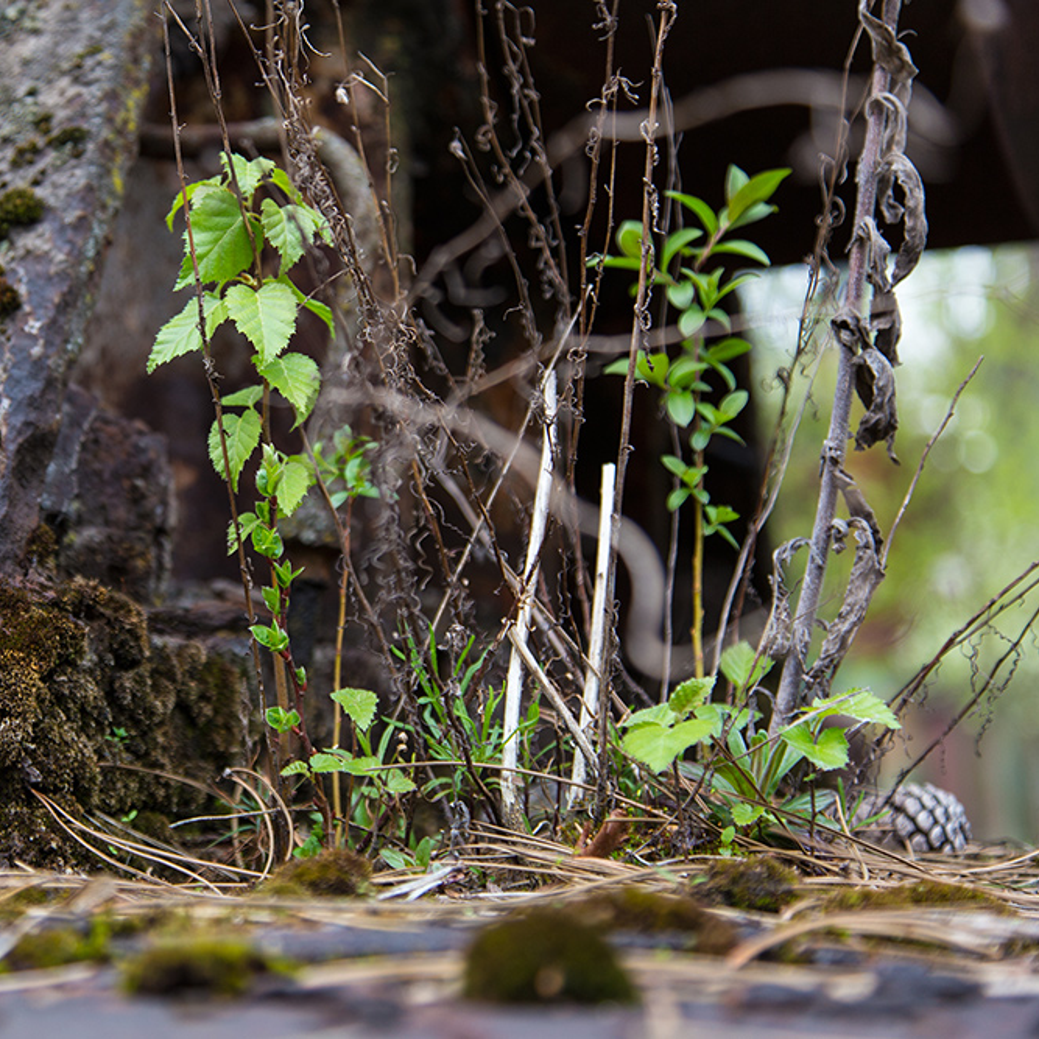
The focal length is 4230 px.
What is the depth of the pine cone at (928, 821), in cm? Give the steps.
Edges: (886, 818), (967, 818)
Real size ≈ 3.3 cm
Apparent size = 967 − 886 = 81 px
Distance from the camera = focal length × real size / apparent size = 4230 × 3.3 / 81 = 172.3 cm
